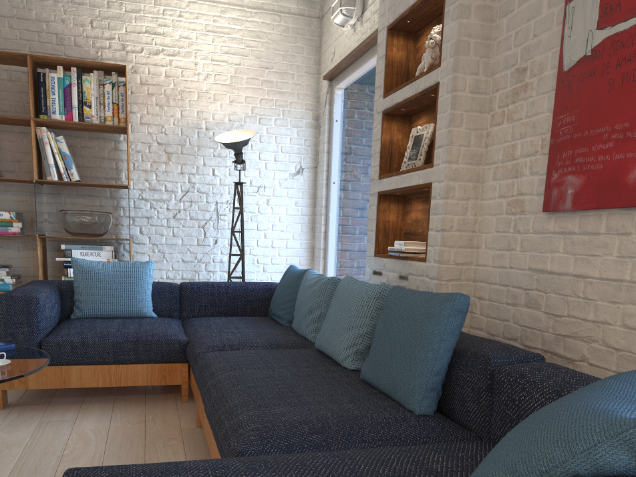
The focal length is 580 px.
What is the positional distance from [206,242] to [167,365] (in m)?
1.96

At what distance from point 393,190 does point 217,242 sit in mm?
2306

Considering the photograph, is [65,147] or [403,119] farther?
[65,147]

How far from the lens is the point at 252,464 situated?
1.37m

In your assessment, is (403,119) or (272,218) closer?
(403,119)

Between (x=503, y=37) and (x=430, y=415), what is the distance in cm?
169

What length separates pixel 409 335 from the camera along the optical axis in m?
1.98

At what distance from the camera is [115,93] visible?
15.2ft

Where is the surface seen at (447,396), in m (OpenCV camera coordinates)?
(0.44, 0.54, 1.94)

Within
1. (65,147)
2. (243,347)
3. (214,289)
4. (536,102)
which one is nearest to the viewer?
(536,102)

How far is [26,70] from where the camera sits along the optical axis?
4.77 m

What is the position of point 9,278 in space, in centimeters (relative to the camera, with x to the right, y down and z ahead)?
(-233, 30, 441)

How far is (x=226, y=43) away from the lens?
519cm

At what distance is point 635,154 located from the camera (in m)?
1.85

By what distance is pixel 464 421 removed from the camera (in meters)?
1.85

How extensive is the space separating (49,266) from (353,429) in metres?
3.86

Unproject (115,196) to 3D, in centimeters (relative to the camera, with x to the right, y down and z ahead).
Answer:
(-167, -34, 494)

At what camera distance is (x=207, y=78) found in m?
5.15

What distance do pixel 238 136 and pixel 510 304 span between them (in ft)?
9.99

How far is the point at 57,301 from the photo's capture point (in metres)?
3.65

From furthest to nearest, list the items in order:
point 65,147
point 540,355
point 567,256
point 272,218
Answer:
point 272,218 → point 65,147 → point 567,256 → point 540,355

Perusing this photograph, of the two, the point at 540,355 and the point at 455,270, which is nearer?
the point at 540,355

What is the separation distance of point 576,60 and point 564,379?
118 centimetres
